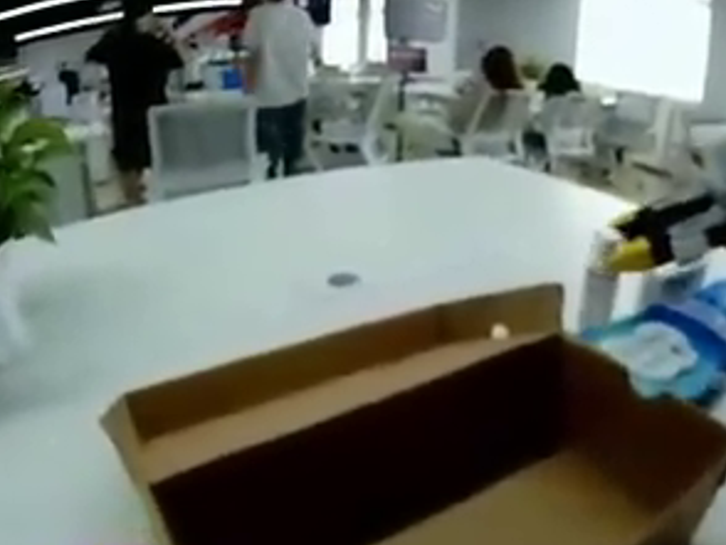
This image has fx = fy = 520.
What distance separates the spot at <159, 80> from the camera, in centimetres? No need to be exact. Answer: From the lens, the spot at <159, 80> is about 243 centimetres away.
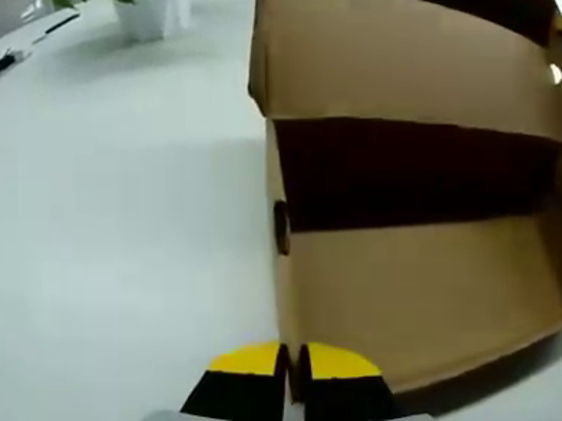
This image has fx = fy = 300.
What distance separates the spot at <58, 274> from the camera, in centimetres? No need to be exact. Answer: From the lens, the spot at <58, 274> is about 21 centimetres away.
